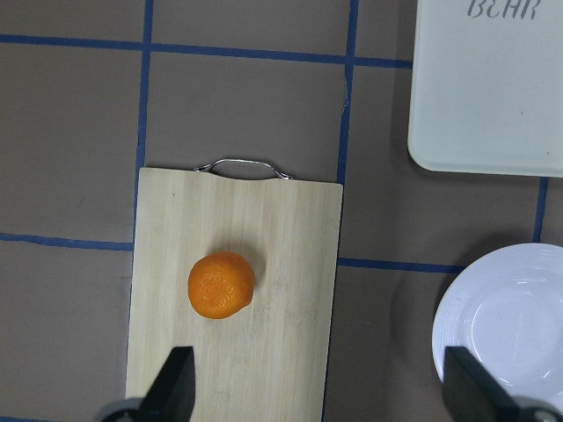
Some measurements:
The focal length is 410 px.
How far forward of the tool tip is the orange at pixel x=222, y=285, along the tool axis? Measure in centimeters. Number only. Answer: 25.6
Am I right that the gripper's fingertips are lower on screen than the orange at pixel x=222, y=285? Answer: yes
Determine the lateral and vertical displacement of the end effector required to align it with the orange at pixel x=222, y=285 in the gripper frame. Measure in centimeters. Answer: left 7.8 / down 4.7
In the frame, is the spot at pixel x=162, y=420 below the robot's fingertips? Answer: yes
